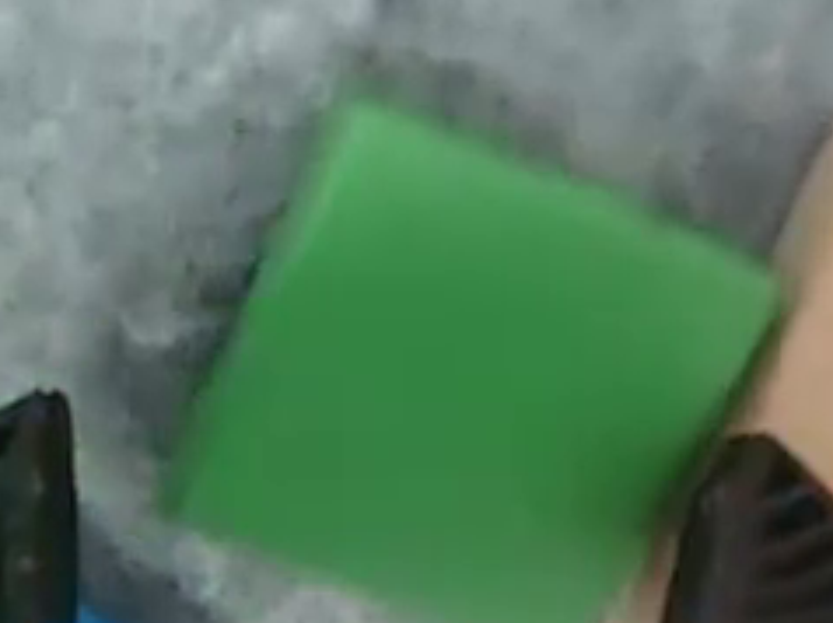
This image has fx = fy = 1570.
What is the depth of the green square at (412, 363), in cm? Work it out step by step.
Actual size ≈ 3.6 cm
Opposite edges: (253, 290), (676, 484)
Size in pixels = √((676 − 253)² + (484 − 290)²) = 465 px
Depth = focal length × actual size ÷ size in pixels = 1570 × 3.6 ÷ 465 = 12.2 cm
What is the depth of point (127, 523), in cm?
13.3
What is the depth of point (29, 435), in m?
0.113
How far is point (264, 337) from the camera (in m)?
0.117
